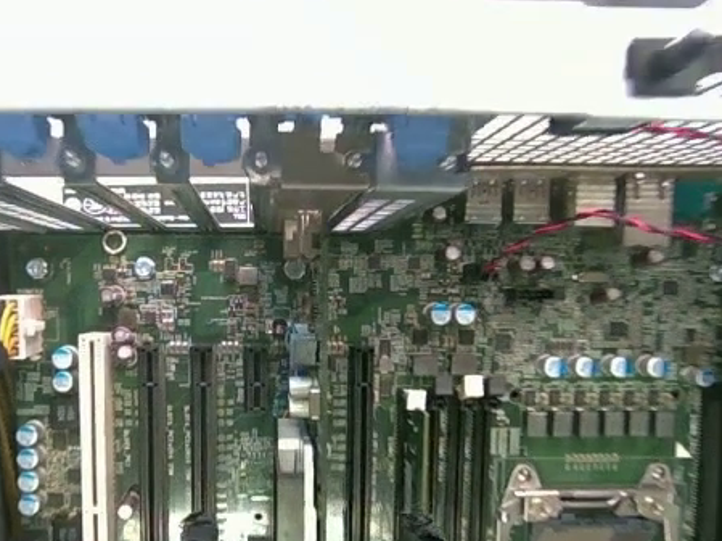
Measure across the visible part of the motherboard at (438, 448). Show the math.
True size ≈ 27.3 cm
Edges: (21, 490), (703, 422)
Size in the image = √((703 − 21)² + (490 − 422)²) = 685 px
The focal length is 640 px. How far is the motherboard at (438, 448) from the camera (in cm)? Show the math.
Depth = focal length × true size / size in the image = 640 × 27.3 / 685 = 25.5 cm
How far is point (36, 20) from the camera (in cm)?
9.5
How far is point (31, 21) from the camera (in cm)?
9.5
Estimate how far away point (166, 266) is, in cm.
24.6
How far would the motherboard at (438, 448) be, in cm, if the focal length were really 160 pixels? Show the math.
Depth = focal length × true size / size in the image = 160 × 27.3 / 685 = 6.4 cm
